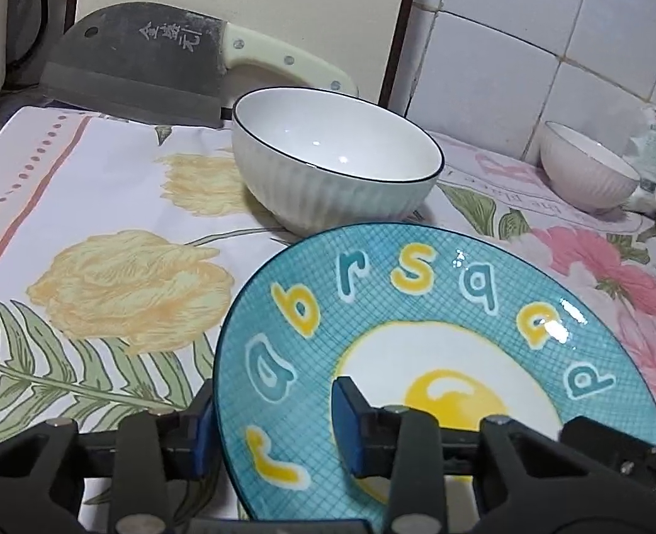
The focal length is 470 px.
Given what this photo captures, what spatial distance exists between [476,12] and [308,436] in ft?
1.34

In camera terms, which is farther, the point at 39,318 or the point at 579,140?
the point at 579,140

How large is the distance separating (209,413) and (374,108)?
0.761ft

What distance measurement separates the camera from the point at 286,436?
151 millimetres

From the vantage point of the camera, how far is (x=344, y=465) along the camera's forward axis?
15.3 cm

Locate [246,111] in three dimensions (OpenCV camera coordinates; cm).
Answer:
(-4.4, -8.7, 25.1)

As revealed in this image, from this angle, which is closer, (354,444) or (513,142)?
(354,444)

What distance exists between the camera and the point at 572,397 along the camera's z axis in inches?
7.88

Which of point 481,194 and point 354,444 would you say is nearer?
point 354,444

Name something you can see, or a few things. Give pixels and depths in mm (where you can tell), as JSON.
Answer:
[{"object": "matt printed cloth", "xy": [70, 246], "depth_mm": 205}, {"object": "glossy glazed plate", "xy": [429, 334], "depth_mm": 214}, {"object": "bowl", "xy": [335, 157]}, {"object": "floral cloth", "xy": [33, 246], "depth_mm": 197}, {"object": "cleaver", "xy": [140, 63], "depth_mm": 315}]

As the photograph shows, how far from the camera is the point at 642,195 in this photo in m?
0.47

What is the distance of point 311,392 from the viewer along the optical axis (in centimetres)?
17.2

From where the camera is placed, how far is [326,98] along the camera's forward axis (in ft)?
0.95

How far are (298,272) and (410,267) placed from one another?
63mm

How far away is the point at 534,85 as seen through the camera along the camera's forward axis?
0.44 meters

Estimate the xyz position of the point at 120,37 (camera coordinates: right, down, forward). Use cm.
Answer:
(-15.5, -18.0, 30.7)

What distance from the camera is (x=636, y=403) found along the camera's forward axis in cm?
18.1

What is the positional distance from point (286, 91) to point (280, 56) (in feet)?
0.23
